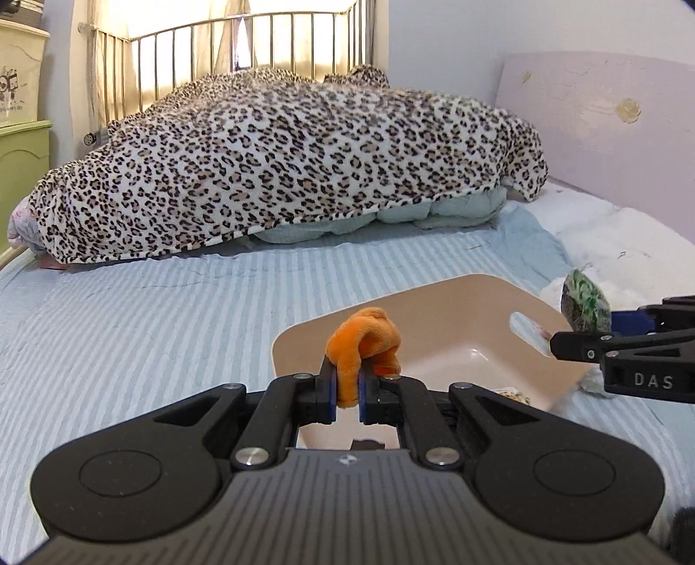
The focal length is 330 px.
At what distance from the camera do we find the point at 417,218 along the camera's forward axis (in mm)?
822

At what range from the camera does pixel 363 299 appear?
21.46 inches

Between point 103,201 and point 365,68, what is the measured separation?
3.784ft

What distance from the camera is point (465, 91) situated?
1.224m

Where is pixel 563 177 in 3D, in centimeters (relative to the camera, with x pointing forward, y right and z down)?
(94.6, 78.1, -38.1)

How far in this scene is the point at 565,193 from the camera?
2.698ft

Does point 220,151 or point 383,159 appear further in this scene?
point 383,159

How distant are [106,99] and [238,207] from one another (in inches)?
53.83

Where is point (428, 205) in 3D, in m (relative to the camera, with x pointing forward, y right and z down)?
(0.772, 0.197, -0.191)

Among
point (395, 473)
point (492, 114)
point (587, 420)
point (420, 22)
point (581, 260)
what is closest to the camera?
point (395, 473)

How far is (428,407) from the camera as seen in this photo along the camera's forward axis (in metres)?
0.081

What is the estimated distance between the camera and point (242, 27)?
135.8 centimetres

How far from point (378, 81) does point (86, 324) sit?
1.301m

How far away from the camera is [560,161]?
0.952 meters

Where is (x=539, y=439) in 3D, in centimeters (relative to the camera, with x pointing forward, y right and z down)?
(5.8, 4.3, 3.6)

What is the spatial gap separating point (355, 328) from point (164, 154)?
715 millimetres

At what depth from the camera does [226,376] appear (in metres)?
0.382

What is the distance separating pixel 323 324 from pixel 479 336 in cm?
22.6

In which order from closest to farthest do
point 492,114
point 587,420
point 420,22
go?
point 587,420 → point 492,114 → point 420,22

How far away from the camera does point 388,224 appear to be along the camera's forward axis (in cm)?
83.0

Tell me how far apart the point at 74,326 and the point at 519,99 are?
165.3 cm

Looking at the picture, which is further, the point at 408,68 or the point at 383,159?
the point at 408,68
